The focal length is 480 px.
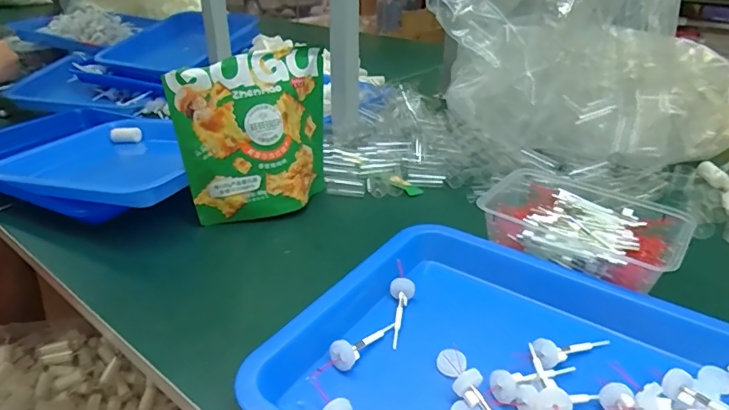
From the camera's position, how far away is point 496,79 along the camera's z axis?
0.677m

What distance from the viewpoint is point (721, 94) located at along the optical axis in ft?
2.035

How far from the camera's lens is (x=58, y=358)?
82.6 centimetres

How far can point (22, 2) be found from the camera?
205.8 centimetres

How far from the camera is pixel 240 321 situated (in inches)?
15.92

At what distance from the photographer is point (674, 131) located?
2.015ft

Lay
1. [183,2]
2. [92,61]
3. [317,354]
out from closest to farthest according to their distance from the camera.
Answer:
1. [317,354]
2. [92,61]
3. [183,2]

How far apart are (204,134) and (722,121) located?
0.641 meters

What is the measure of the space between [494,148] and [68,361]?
30.76 inches

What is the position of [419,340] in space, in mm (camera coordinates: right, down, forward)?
(45, 109, 391)

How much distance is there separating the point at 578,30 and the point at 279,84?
0.435m

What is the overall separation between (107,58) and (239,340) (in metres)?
0.777

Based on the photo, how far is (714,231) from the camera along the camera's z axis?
518mm

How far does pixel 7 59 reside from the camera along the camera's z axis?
83.8 centimetres

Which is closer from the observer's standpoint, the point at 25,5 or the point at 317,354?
the point at 317,354

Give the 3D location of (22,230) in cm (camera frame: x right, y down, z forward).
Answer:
(-37.4, 2.8, 53.0)

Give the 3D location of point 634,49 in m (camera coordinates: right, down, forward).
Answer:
(0.354, -0.204, 0.636)

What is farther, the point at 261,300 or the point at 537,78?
the point at 537,78

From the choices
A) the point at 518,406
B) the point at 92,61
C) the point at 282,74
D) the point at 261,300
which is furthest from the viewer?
the point at 92,61

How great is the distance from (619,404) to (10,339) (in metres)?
0.897

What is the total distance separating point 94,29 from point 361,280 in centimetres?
99.5

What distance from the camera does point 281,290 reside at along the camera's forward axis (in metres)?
0.445

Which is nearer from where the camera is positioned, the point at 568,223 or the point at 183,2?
the point at 568,223
